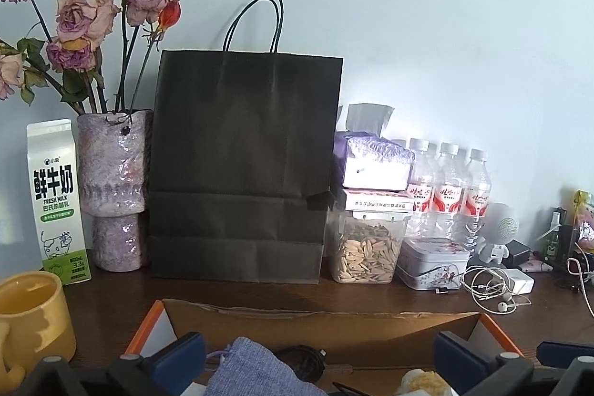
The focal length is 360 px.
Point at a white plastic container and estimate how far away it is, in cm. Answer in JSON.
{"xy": [429, 263], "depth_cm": 53.2}
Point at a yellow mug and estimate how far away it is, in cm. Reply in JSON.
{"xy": [42, 321], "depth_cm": 25.3}
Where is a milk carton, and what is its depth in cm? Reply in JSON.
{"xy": [50, 140], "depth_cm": 35.8}
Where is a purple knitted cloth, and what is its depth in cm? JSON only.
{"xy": [251, 392], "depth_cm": 20.9}
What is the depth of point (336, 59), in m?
0.419
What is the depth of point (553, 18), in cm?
53.3
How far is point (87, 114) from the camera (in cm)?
38.6
